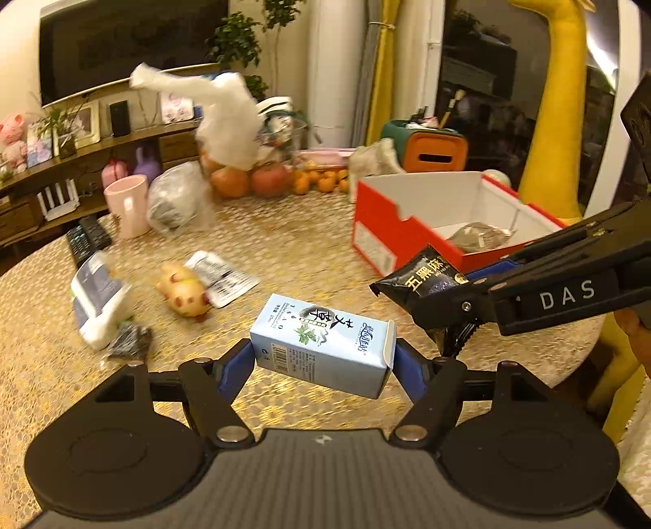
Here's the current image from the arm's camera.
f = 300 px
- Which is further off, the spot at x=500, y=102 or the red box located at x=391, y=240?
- The farther one is the spot at x=500, y=102.
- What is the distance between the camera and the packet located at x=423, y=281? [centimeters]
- I'd estimate 17.2 cm.
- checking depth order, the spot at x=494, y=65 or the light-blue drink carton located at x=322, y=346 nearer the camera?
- The light-blue drink carton located at x=322, y=346, it seems.
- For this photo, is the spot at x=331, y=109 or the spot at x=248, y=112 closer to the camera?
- It's the spot at x=248, y=112.
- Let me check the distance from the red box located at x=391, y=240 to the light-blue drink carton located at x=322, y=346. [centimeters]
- Straight line: 26.6 cm.
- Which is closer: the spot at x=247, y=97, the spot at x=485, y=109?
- Closer: the spot at x=247, y=97
